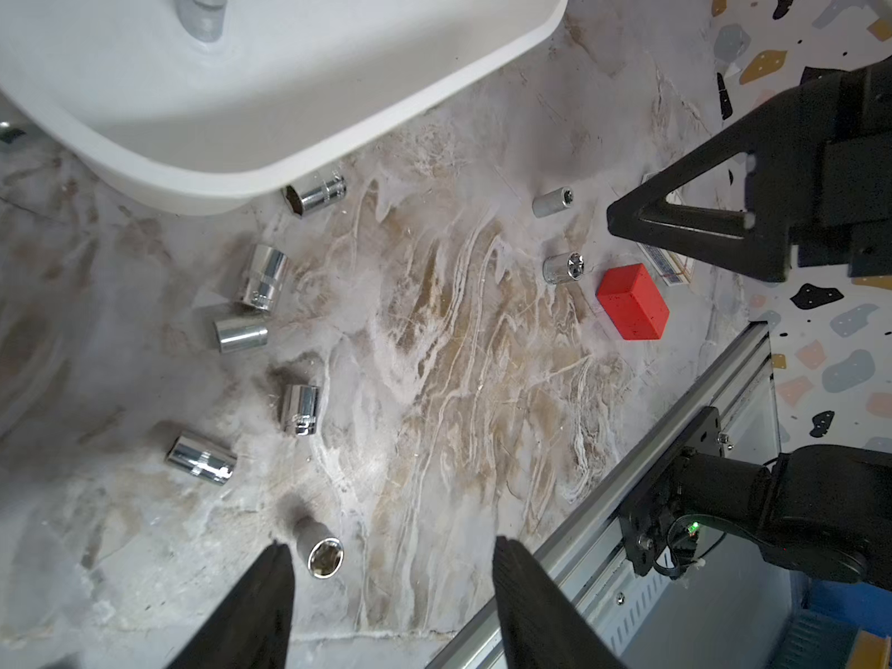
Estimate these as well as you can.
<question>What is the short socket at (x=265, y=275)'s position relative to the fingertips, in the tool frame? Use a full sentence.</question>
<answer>From the current fingertip position, the short socket at (x=265, y=275) is reached by moving 5.5 centimetres to the left, 4.2 centimetres up and 9.3 centimetres forward.</answer>
